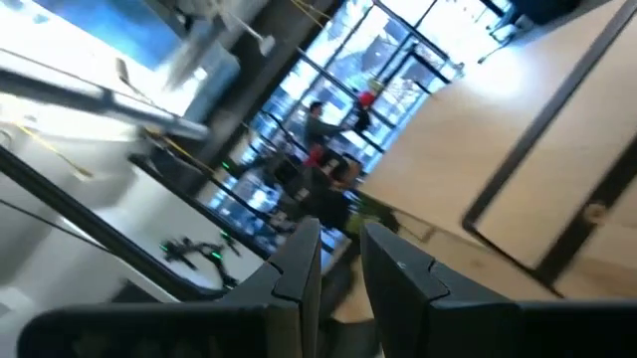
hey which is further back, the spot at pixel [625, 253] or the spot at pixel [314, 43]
spot at pixel [314, 43]
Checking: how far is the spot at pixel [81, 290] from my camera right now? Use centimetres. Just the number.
298
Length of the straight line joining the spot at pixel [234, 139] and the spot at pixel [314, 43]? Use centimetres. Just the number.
151
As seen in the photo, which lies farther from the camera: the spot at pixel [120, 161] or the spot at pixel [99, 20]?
spot at pixel [120, 161]
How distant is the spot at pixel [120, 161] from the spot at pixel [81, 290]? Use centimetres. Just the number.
126
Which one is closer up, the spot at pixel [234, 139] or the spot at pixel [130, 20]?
spot at pixel [130, 20]
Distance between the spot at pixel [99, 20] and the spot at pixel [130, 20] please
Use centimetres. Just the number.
27
